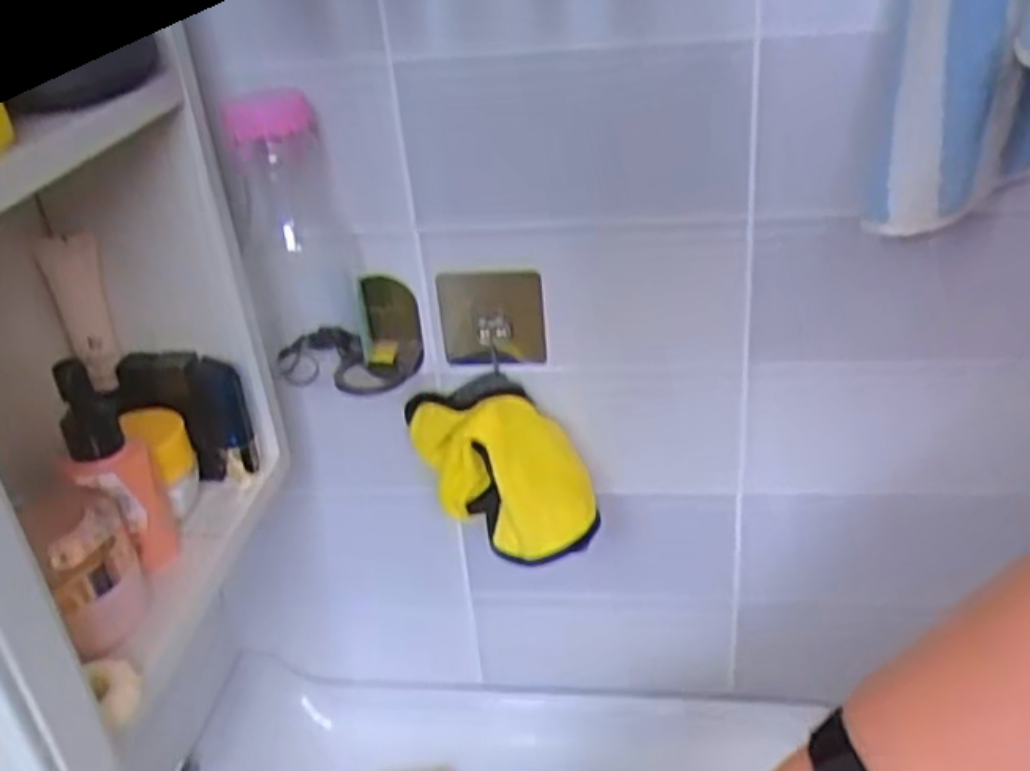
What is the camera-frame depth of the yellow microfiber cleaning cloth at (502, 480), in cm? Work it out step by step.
Edge pixels: (464, 383), (550, 561)
Real span across the view ≈ 13.2 cm
Span in pixels = √((550 - 464)² + (561 - 383)²) = 198 px
Focal length ≈ 970 px
Distance from the camera = focal length · real span / span in pixels = 970 · 13.2 / 198 = 64.7 cm
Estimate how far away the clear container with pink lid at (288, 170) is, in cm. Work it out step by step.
Edge pixels: (262, 89), (295, 254)
Real span across the view ≈ 9.6 cm
Span in pixels = √((295 - 262)² + (254 - 89)²) = 168 px
Distance from the camera = focal length · real span / span in pixels = 970 · 9.6 / 168 = 55.4 cm
